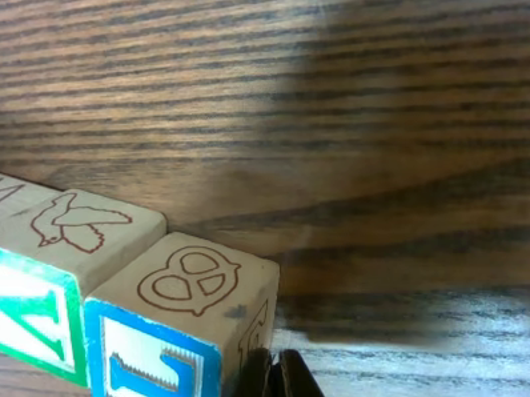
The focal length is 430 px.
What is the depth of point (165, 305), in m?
0.081
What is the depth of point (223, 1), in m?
0.082
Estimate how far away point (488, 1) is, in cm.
6.8
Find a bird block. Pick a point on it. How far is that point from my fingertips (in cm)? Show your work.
Where the fingertips would meet: pixel (272, 372), depth ≈ 9.5 cm
Bird block: pixel (51, 251), depth ≈ 8.7 cm
Forward = object depth − fingertip depth = 8.7 − 9.5 = -0.8 cm
Right of the fingertips ≈ -4.5 cm
Down from the fingertips ≈ -2.7 cm
Straight-line distance = √(forward² + right² + down²) = √((-0.8)² + (-4.5)² + (-2.7)²) = 5.3 cm
